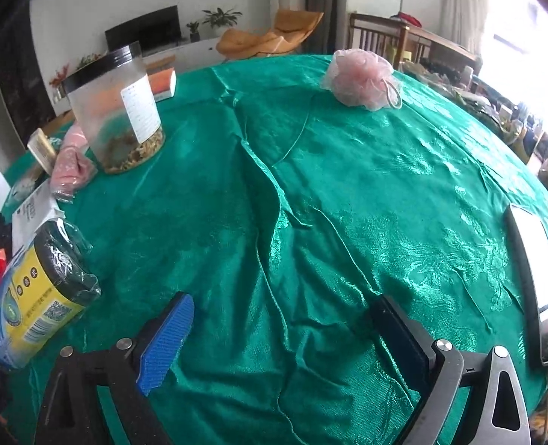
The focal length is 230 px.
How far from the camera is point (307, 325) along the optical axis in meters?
0.104

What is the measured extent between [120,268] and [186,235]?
0.052 m

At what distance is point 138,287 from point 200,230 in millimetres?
54

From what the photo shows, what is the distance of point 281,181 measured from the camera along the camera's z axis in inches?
6.56

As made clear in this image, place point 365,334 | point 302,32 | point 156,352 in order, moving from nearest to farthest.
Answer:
point 156,352
point 365,334
point 302,32

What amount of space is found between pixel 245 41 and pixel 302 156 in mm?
1984

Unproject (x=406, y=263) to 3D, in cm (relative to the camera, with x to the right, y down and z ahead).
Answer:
(7.9, 2.4, 12.1)

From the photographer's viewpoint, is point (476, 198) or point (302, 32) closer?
point (476, 198)

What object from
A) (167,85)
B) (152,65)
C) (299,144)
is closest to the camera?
(299,144)

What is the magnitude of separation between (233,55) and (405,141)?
179.1cm

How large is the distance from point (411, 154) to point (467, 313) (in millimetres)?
155

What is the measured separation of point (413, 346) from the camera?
0.064 metres

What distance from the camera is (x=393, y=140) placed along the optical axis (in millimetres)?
206

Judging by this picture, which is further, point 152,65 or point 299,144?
point 152,65

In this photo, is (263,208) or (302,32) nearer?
(263,208)

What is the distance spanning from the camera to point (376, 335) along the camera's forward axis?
0.318ft

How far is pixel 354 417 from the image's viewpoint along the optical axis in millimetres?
72

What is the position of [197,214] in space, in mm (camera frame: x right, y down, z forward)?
(-51, -6, 151)

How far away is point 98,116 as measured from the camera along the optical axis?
14.6 cm

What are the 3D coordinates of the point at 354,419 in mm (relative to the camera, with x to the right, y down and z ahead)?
(36, 89, 72)

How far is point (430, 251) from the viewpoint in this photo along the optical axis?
0.409ft

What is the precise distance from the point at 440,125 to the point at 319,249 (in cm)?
27.6

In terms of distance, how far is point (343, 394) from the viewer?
0.265 feet
